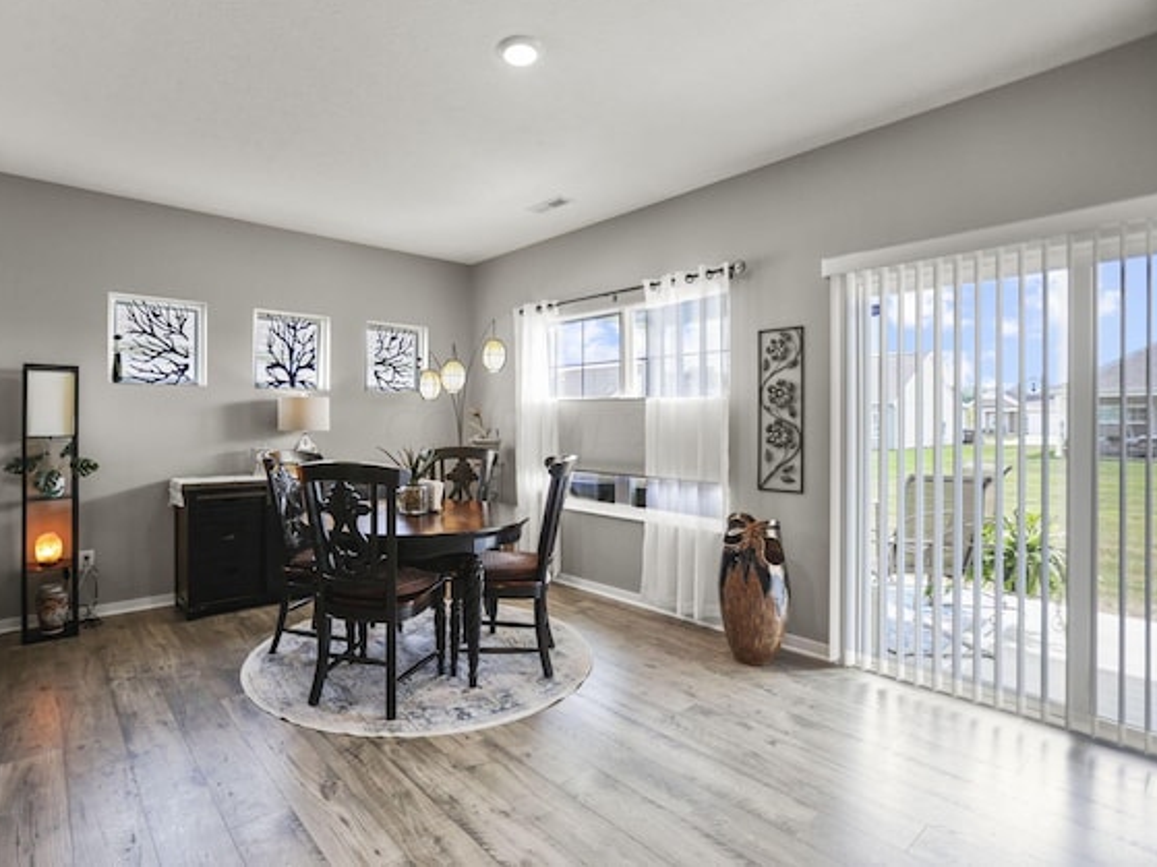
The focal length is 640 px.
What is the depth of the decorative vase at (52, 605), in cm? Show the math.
Endpoints: (52, 582), (52, 635)
Actual span ≈ 30.9 cm
Apparent span = 635 - 582 = 53 px
Distance from the camera = focal length * actual span / apparent span = 640 * 30.9 / 53 = 373.1 cm
